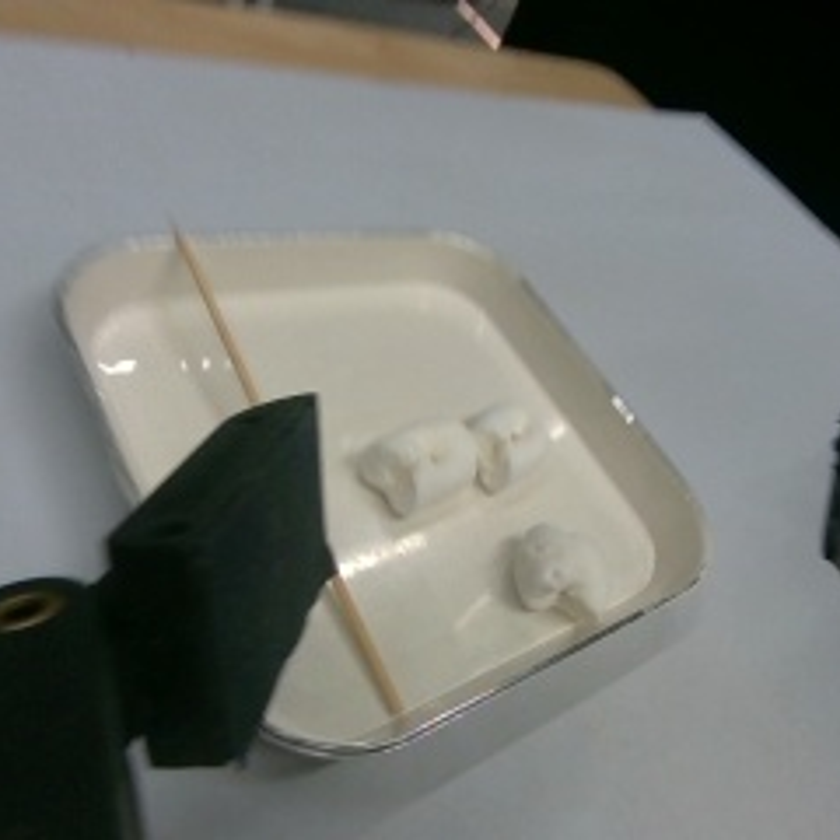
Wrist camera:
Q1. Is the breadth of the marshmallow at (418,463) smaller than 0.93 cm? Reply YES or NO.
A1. NO.

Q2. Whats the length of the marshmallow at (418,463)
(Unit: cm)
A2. 3.2

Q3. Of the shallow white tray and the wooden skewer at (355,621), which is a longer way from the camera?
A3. shallow white tray

